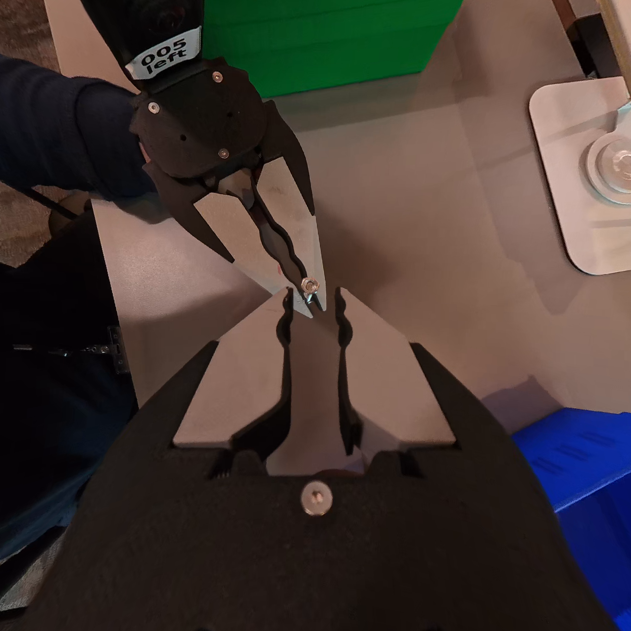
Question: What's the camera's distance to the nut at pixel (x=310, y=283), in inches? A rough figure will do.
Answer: 7 in

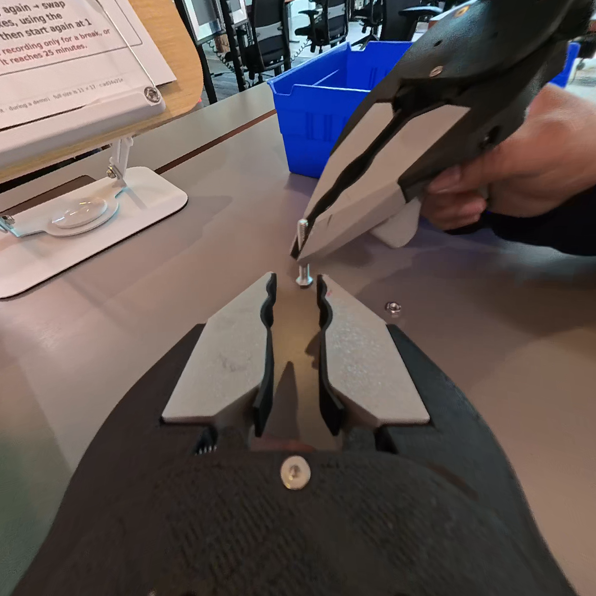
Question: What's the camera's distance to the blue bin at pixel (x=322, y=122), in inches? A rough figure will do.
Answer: 11 in

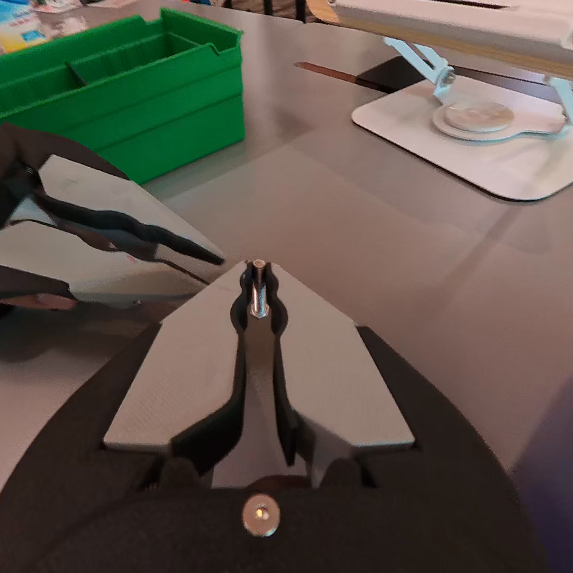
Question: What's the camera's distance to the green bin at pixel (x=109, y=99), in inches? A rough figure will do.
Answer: 11 in

